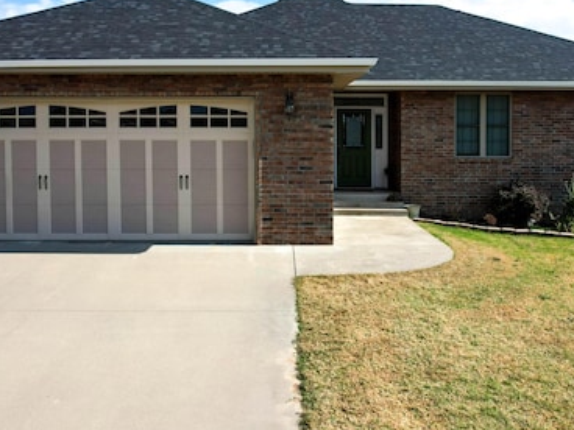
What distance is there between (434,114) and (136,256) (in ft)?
27.9

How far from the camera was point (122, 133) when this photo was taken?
13.4m

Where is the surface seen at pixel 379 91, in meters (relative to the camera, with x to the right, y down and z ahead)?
(2.11, -2.81, 18.67)

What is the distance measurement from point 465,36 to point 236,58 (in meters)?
9.55

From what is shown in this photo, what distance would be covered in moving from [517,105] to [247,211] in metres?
7.71

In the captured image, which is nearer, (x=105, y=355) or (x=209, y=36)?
(x=105, y=355)

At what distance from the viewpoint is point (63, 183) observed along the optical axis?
1350cm

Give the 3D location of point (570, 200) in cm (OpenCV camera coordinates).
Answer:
(584, -31, 1689)

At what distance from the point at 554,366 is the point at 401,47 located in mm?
13215

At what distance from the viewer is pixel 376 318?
873 cm

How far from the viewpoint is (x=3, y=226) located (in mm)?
13609

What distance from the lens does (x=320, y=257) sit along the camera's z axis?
12.0 m

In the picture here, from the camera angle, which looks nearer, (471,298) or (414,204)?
(471,298)

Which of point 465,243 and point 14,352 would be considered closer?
point 14,352

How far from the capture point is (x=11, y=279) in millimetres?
10612

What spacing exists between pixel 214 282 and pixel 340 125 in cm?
956

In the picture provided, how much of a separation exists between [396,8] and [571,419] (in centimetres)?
1773

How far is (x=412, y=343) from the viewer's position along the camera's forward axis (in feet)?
25.9

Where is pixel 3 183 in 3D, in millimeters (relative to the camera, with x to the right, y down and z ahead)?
(-4603, -520, 13524)

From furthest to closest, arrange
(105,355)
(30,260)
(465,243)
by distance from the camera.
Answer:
(465,243) > (30,260) > (105,355)

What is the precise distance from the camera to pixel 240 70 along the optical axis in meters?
12.7

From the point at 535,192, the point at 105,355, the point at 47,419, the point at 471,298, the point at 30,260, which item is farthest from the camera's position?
the point at 535,192

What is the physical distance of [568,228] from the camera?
16.4 m
